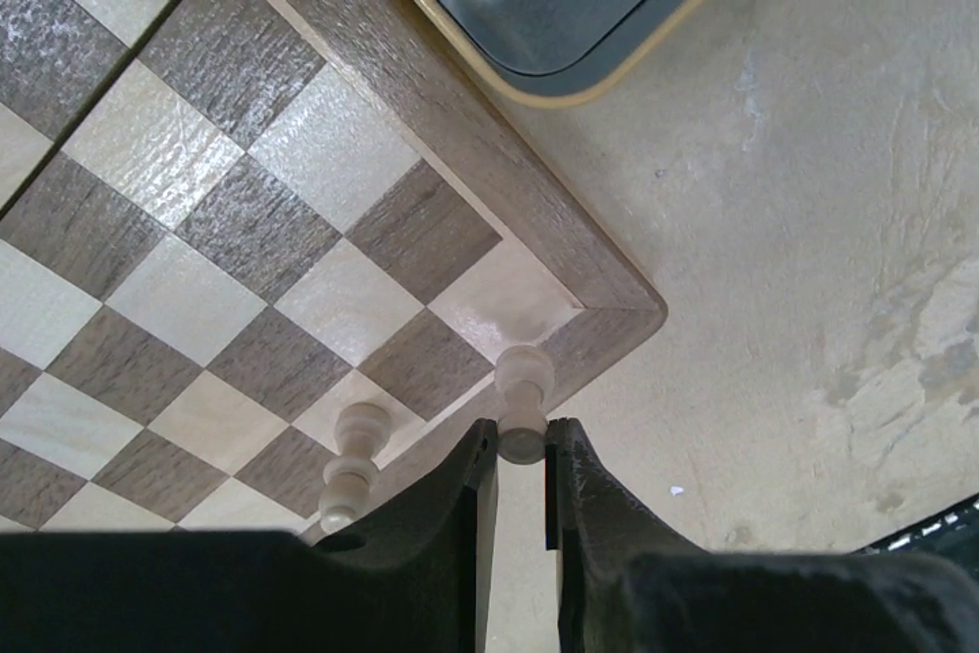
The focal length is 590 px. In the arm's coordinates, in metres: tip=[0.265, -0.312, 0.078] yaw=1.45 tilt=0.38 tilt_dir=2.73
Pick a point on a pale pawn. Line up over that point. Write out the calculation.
Pale pawn: pixel (524, 388)
Going straight down, the gripper lands at: (530, 411)
Error right in the image ≈ -0.001 m
Error up in the image ≈ 0.003 m
Image right, in the arm's axes = (cos(yaw), sin(yaw)) = (cos(1.45), sin(1.45)) = (0.121, 0.993)
Image up, in the arm's axes = (-sin(yaw), cos(yaw)) = (-0.993, 0.121)
Move = error right × image right + error up × image up = -0.001 × (0.121, 0.993) + 0.003 × (-0.993, 0.121) = (-0.003, -0.001) m
Target = tip + move = (0.265, -0.312) + (-0.003, -0.001) = (0.262, -0.313) m
Distance to move = √((-0.003)² + (-0.001)²) = 0.003 m
Lined up already (within 0.02 m)? 0.003 < 0.02, so yes
